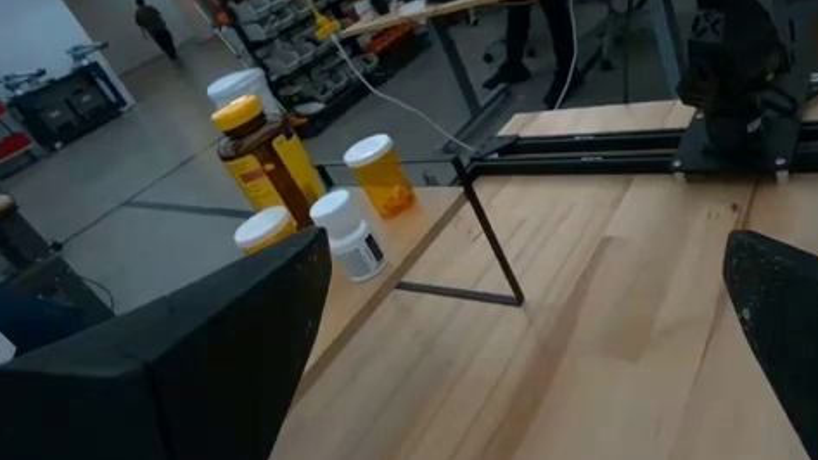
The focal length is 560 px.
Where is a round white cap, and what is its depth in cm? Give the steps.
Pixel: (370, 149)
Edge pixels: (345, 162), (391, 139)
Apparent size = √((391 - 345)² + (162 - 139)²) = 51 px
Actual size ≈ 4.6 cm
Distance = focal length × actual size / apparent size = 560 × 4.6 / 51 = 50.5 cm
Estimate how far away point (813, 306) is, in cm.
8.3
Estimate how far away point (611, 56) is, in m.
3.359
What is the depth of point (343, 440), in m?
0.510
